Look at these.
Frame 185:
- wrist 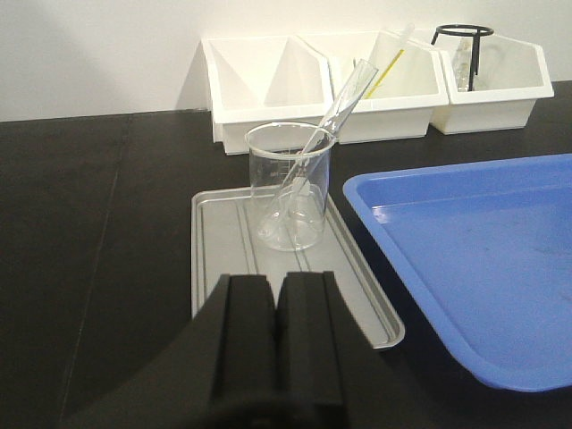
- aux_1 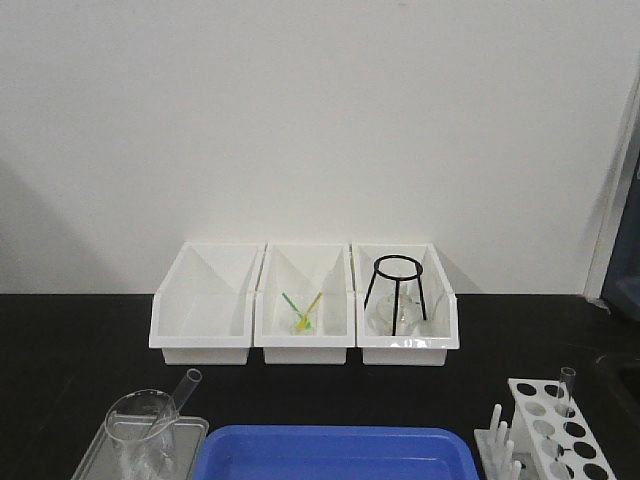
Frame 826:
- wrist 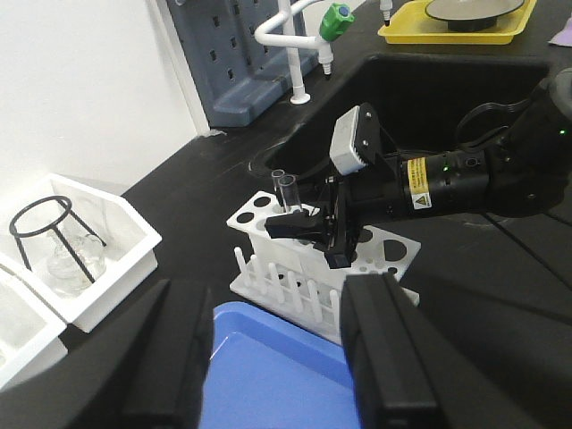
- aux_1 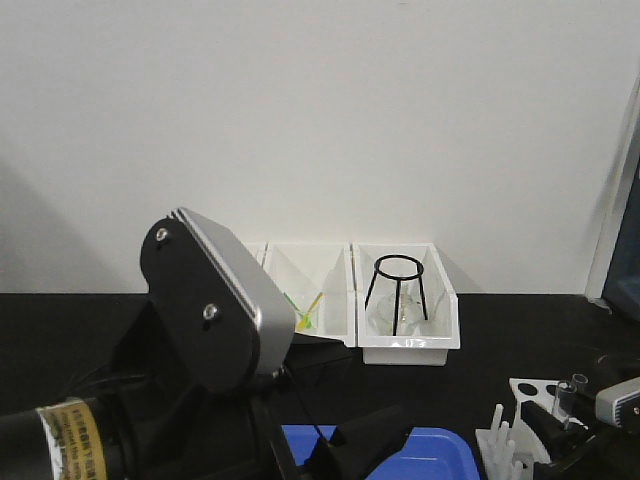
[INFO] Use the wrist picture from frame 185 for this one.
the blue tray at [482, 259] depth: 38.4 cm.
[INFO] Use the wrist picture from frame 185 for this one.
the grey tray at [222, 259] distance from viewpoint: 38.7 cm.
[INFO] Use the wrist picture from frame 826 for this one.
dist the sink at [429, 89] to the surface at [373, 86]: 13.8 cm.
